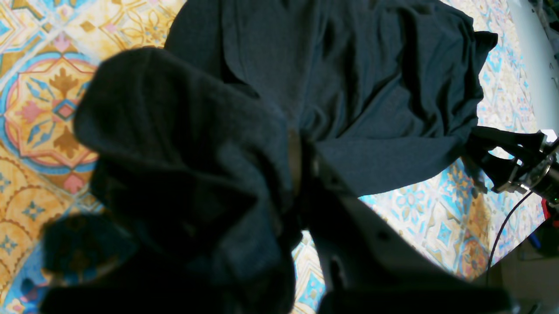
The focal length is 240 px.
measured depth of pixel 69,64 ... 0.174 metres
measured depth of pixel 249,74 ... 0.236 metres
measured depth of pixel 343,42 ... 0.288 metres
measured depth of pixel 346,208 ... 0.076 metres
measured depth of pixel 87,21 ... 0.183 metres
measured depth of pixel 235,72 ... 0.229 metres
